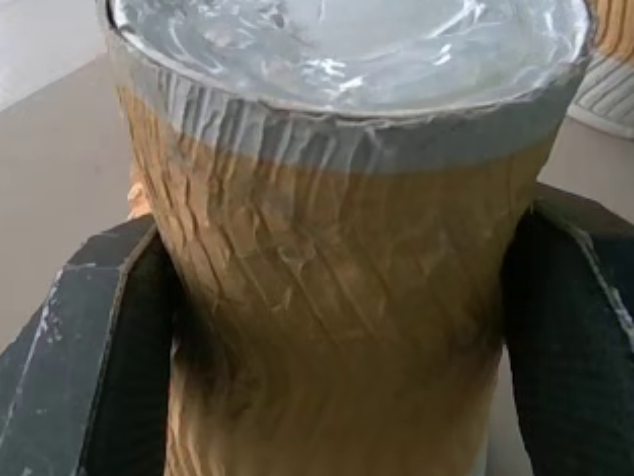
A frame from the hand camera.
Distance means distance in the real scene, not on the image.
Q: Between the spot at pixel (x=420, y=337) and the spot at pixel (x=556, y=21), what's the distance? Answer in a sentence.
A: A straight line from the spot at pixel (x=420, y=337) to the spot at pixel (x=556, y=21) would be 3.6 centimetres long.
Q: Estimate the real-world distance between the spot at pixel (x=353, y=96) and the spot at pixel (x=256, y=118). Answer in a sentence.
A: The Euclidean distance from the spot at pixel (x=353, y=96) to the spot at pixel (x=256, y=118) measures 0.9 centimetres.
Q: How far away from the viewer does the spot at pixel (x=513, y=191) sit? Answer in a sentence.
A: From the viewpoint of this photo, the spot at pixel (x=513, y=191) is 8.0 centimetres away.
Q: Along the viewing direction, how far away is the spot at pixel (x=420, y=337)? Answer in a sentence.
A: The spot at pixel (x=420, y=337) is at a depth of 8.2 centimetres.
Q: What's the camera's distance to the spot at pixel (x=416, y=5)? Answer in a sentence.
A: From the viewpoint of this photo, the spot at pixel (x=416, y=5) is 8.8 centimetres away.
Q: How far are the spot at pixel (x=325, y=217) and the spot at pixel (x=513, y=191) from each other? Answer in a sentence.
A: Measured point to point, the spot at pixel (x=325, y=217) and the spot at pixel (x=513, y=191) are 2.1 centimetres apart.
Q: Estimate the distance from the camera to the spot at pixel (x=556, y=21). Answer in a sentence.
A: From the viewpoint of this photo, the spot at pixel (x=556, y=21) is 8.5 centimetres away.
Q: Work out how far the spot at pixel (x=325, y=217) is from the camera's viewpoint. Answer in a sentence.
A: The camera's distance to the spot at pixel (x=325, y=217) comes out to 7.1 centimetres.
